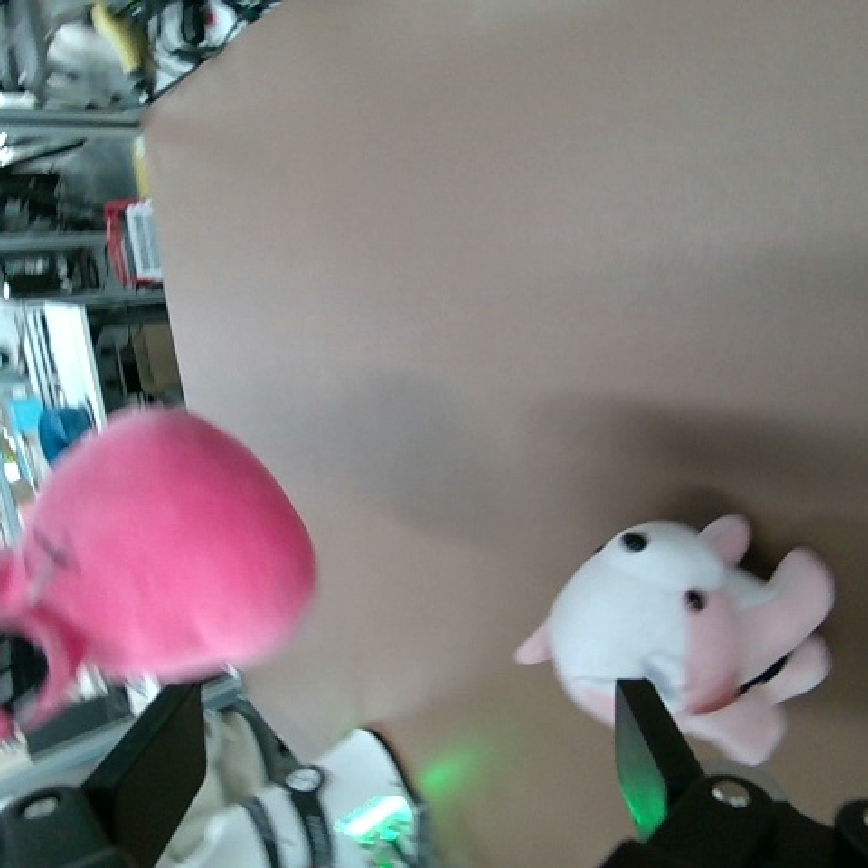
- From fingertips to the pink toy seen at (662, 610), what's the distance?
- 0.216 meters.
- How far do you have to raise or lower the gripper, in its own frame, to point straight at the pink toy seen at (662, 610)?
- 0.047 meters down.
